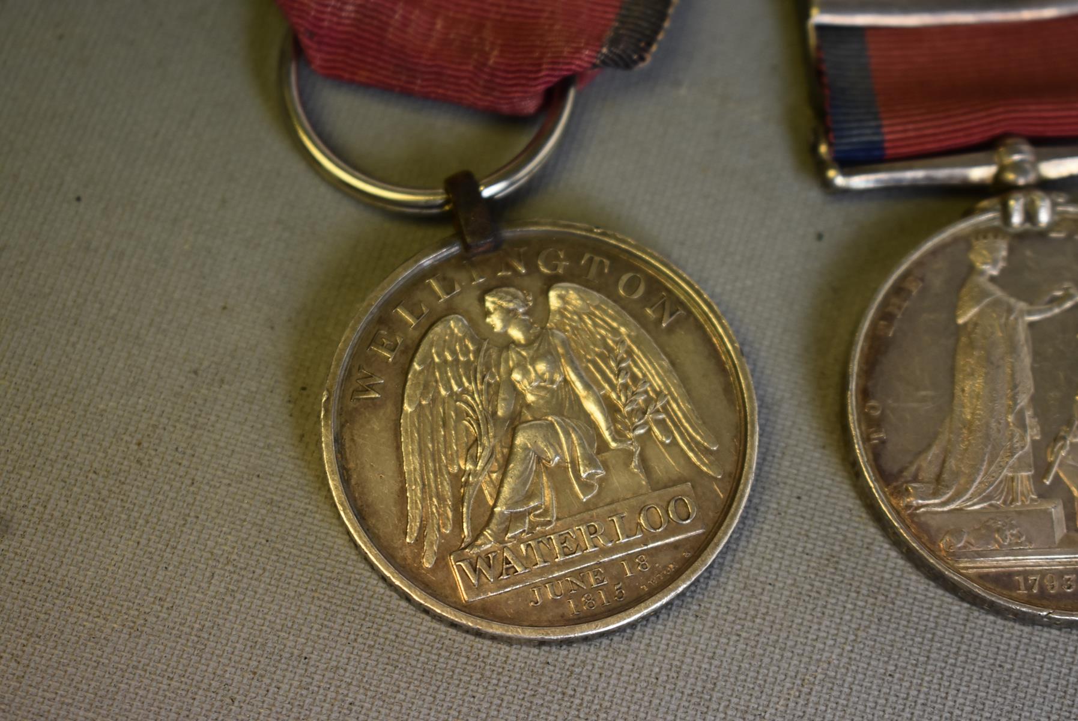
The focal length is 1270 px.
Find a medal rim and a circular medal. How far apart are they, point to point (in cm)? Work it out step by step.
Medal rim: at (563, 631), depth ≈ 10.0 cm
Circular medal: at (539, 432), depth ≈ 10.4 cm
Difference across the image ≈ 1.5 cm
Depth difference = 10.4 - 10.0 = 0.4 cm
Straight-line distance = √(difference across the image² + depth difference²) = √(1.5² + 0.4²) = 1.6 cm
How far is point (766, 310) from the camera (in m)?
0.11
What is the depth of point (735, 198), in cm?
11.5
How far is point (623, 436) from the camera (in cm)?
10.5
